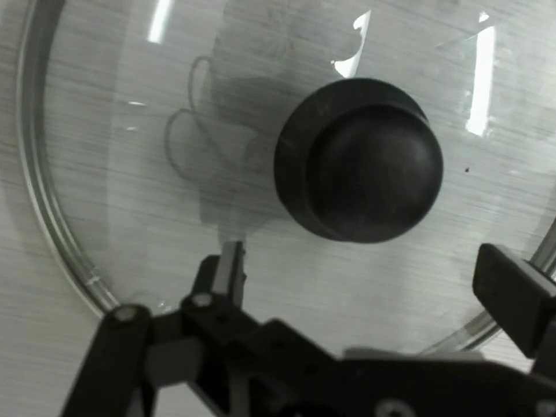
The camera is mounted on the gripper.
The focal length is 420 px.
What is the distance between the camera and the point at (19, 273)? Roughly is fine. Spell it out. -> Eight inches.
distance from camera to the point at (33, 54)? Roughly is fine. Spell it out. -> Seven inches.
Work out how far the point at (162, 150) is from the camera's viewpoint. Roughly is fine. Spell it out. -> Seven inches.
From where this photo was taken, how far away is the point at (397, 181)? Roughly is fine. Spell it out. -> Five inches.
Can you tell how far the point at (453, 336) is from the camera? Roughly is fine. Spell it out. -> Nine inches.
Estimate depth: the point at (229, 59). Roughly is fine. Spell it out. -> Seven inches.
